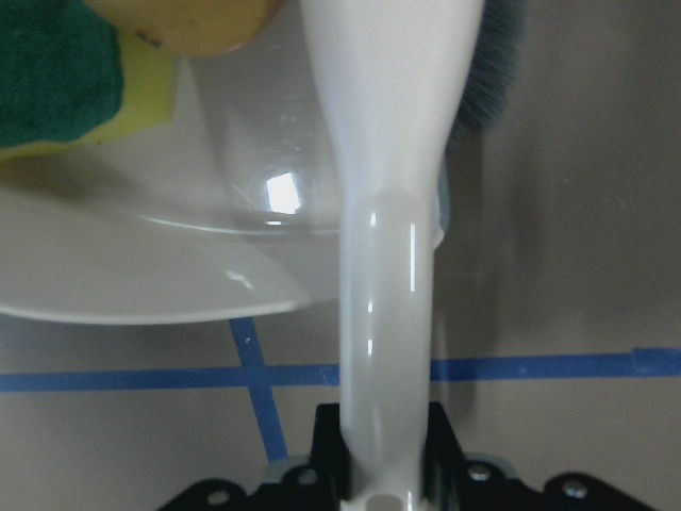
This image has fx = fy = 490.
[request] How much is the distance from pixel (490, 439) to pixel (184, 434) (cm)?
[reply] 13.5
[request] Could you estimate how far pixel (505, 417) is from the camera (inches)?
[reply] 7.5
